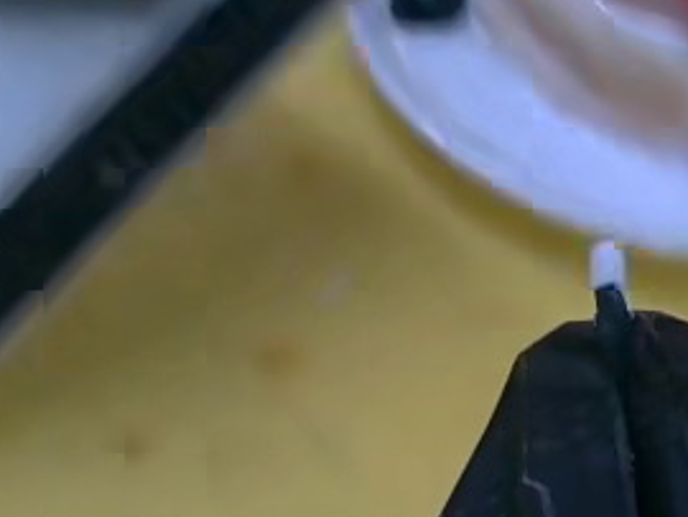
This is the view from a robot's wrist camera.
**Report the depth value at the spot at (554, 54). (in centimetres) Roughly is fine.**
Maybe 15 cm.

**How far does the match at (607, 268) sit from the spot at (16, 495)? (in centimetres) Roughly is fine.**
~7 cm

**How much further from the lens than the match at (607, 268) is the spot at (541, 197)? (in centimetres) Roughly is fine.**
5 cm, approximately.

**What is the Euclidean distance between the spot at (574, 477) and the spot at (16, 205)? (in centimetres) Roughly is fine.**
I get 8 cm.

**camera to the spot at (526, 449) distance pls
(in centimetres) Roughly is fine.**
The depth is 7 cm.

**Depth reading at the spot at (16, 205)? (in centimetres) Roughly is fine.**
Approximately 12 cm.

**the depth at the spot at (16, 495)? (in centimetres) Roughly is fine.**
Roughly 13 cm from the viewpoint.

